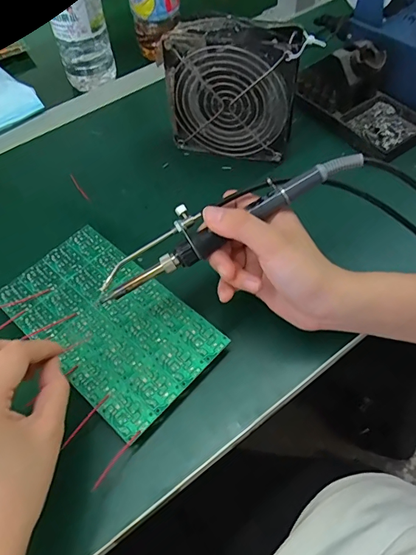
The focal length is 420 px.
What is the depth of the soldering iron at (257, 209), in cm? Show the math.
Edge pixels: (105, 301), (355, 154)
Physical size parallel to the image plane ≈ 21.1 cm
Size in pixels = sqrt((355 - 105)^2 + (301 - 154)^2) = 290 px
Distance = focal length * physical size / size in pixels = 420 * 21.1 / 290 = 30.6 cm
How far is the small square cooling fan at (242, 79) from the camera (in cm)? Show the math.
Edge pixels: (234, 15), (234, 157)
Physical size parallel to the image plane ≈ 13.8 cm
Size in pixels = 157 - 15 = 142 px
Distance = focal length * physical size / size in pixels = 420 * 13.8 / 142 = 40.8 cm
